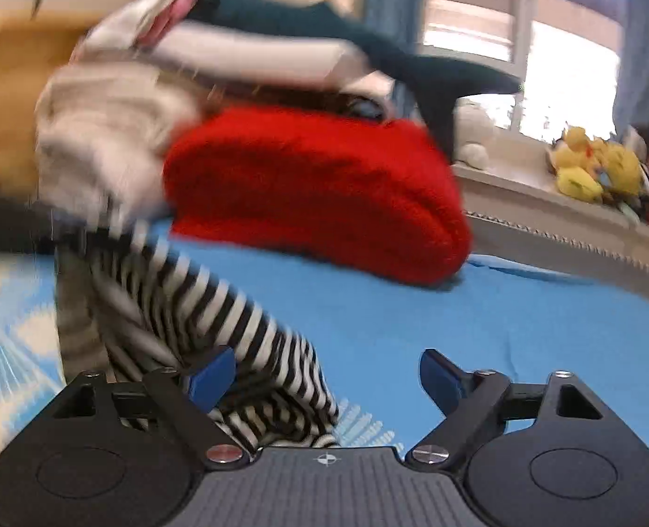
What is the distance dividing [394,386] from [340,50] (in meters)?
0.59

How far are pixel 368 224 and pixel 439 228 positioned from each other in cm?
11.6

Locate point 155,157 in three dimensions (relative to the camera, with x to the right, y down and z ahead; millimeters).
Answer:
(-380, -239, 686)

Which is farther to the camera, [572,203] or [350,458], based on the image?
[572,203]

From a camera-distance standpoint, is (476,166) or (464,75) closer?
(464,75)

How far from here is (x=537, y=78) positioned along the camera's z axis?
4.653 ft

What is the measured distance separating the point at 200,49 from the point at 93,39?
37.5 cm

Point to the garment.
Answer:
(200, 322)

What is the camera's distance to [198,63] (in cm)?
63.5

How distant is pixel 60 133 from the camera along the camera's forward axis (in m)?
0.67

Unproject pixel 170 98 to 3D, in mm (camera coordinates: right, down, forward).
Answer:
(-339, -362, 645)

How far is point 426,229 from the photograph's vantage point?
52.4cm

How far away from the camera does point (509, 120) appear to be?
1.55 meters

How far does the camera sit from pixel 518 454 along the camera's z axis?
0.164 feet

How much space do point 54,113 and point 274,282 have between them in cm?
91.6

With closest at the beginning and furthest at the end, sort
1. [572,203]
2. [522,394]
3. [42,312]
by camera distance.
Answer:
[522,394] → [42,312] → [572,203]

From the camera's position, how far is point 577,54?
49.26 inches

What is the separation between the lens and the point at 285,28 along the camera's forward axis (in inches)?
25.86
